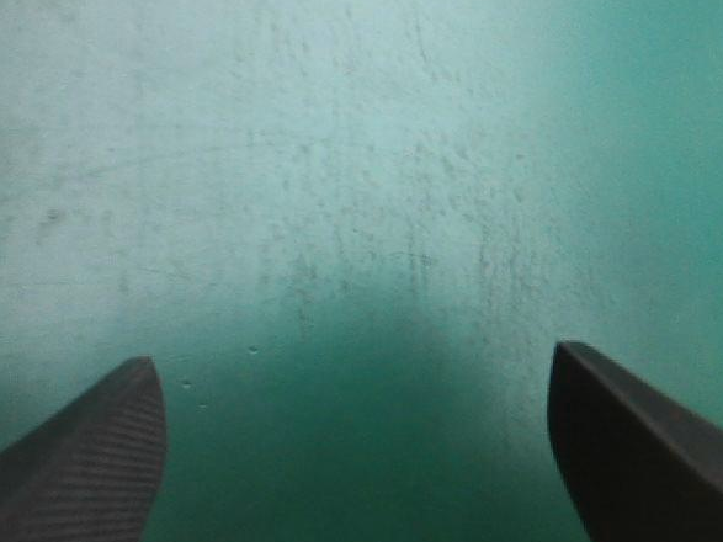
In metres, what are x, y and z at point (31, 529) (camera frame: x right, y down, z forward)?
(-0.040, 0.031, 0.075)

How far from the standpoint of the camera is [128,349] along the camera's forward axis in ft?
0.760

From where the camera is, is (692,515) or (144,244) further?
(144,244)

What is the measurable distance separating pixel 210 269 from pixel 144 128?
0.211ft

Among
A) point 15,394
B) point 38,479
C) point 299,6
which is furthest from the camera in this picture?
point 299,6

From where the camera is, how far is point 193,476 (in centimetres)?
23.7

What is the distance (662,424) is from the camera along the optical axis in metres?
0.090

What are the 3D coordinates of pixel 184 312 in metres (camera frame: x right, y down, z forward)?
(-0.072, 0.017, 0.247)

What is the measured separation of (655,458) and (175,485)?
191 mm

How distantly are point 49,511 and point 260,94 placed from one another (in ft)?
0.766

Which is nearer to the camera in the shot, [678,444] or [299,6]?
[678,444]

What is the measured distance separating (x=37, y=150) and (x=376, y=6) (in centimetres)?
19.2

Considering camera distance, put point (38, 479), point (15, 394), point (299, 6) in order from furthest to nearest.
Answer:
point (299, 6) → point (15, 394) → point (38, 479)

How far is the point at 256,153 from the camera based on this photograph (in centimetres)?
27.8

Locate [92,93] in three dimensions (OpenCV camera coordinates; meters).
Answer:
(-0.107, -0.071, 0.238)

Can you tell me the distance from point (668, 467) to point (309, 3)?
283 millimetres

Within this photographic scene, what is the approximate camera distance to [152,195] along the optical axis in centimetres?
24.7

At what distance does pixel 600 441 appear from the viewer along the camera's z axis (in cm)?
10.2

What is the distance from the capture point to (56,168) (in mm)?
226

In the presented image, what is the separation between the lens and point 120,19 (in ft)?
0.813

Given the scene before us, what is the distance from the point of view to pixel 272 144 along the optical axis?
0.283m

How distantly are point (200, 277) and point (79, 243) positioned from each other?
0.049 m

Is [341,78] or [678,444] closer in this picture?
[678,444]
